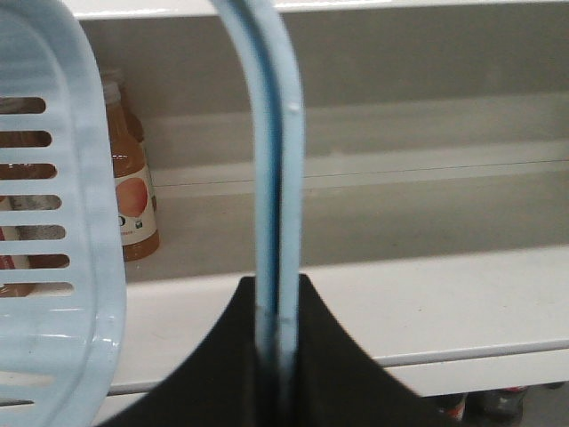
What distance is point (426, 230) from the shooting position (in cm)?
54.7

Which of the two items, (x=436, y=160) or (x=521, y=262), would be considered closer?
(x=521, y=262)

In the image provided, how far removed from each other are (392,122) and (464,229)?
0.195 m

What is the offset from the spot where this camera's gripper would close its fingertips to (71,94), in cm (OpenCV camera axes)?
(-9.6, -7.8, 8.7)

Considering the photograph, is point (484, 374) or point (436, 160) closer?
point (484, 374)

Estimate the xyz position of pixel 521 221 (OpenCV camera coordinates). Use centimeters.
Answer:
(31.2, 3.2, 55.2)

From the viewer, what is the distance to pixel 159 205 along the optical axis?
25.27 inches

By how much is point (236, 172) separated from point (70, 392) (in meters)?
0.465

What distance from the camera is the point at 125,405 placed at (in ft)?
1.197

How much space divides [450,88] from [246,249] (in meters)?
0.378

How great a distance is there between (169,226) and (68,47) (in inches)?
16.00

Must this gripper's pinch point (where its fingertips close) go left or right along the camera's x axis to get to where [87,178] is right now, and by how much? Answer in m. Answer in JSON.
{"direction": "left", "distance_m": 0.093}

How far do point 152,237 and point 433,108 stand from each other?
43.8 cm

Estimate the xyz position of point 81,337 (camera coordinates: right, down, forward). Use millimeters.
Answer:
(-101, 74, 232)

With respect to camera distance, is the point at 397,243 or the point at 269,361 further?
the point at 397,243

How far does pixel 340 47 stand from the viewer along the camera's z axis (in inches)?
23.43

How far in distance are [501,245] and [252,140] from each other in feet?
1.161

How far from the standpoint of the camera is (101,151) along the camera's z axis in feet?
0.721

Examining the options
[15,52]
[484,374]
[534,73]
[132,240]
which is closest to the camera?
[15,52]

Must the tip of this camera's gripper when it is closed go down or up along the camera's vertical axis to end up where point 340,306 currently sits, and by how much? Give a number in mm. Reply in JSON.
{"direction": "down", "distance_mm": 79}

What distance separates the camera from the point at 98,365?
0.229m

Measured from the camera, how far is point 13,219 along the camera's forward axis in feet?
0.699

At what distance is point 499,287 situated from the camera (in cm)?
44.2

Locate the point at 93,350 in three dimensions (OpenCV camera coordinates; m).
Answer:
(-0.094, 0.081, 0.230)

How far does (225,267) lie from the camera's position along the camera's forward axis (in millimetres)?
502

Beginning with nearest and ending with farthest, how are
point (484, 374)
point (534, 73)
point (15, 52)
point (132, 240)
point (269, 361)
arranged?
point (269, 361), point (15, 52), point (484, 374), point (132, 240), point (534, 73)

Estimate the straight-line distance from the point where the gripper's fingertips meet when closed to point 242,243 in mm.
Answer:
426
